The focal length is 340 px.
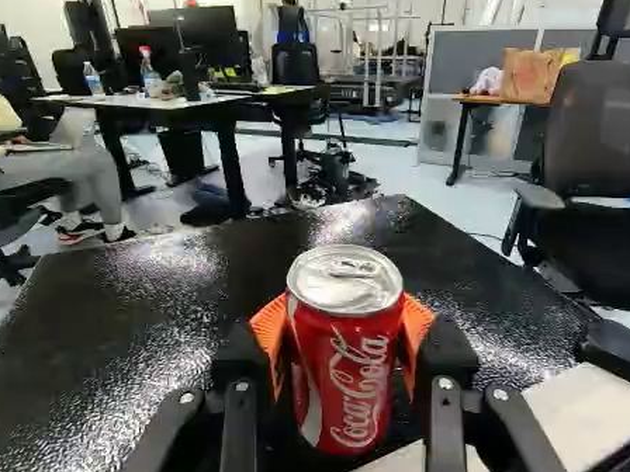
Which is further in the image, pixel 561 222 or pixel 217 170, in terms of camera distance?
pixel 217 170

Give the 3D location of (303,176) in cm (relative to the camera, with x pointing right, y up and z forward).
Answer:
(-9.2, 50.1, 290.0)

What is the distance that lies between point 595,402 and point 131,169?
13.192 feet

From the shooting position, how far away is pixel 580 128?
43.19 inches

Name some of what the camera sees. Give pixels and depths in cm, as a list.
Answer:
- red soda can [348, 367]: 15.1 cm
- office chair [601, 128]: 108.7 cm
- pale strip [584, 415]: 18.7 cm
- black desk [163, 107]: 164.3 cm

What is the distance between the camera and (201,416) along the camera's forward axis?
120mm

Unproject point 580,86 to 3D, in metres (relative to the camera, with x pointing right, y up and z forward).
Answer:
(0.908, 0.514, 1.084)

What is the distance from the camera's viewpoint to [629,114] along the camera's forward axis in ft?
3.517

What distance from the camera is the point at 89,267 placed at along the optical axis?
372 mm

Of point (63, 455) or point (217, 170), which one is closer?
point (63, 455)

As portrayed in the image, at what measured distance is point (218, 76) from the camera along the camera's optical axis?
222.1 centimetres

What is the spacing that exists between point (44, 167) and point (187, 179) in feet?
6.557

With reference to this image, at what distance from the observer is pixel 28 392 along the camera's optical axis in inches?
8.96

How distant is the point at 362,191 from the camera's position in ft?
8.138

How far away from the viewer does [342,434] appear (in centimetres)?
17.2

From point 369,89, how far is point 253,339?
243.70 inches

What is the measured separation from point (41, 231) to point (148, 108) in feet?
4.142

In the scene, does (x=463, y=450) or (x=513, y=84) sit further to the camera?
(x=513, y=84)
